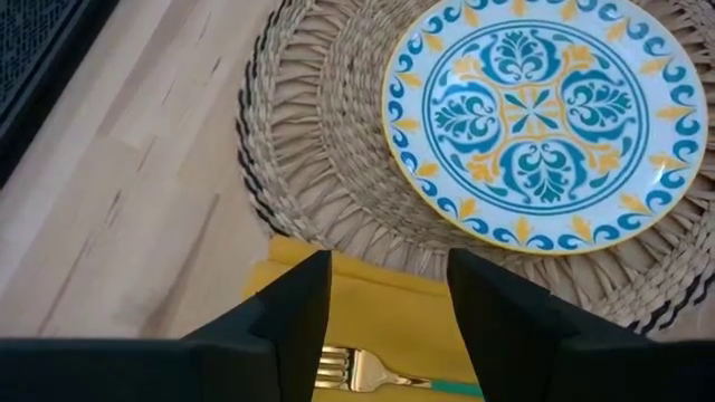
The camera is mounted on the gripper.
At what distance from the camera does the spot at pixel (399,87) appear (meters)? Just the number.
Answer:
0.256
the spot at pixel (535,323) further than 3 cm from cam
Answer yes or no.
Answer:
Yes
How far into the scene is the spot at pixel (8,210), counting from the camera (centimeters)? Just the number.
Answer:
29.1
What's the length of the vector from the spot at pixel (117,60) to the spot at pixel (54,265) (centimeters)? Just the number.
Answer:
18.0
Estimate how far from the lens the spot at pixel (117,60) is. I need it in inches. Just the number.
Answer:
12.5
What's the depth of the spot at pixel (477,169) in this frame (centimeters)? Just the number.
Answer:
24.3
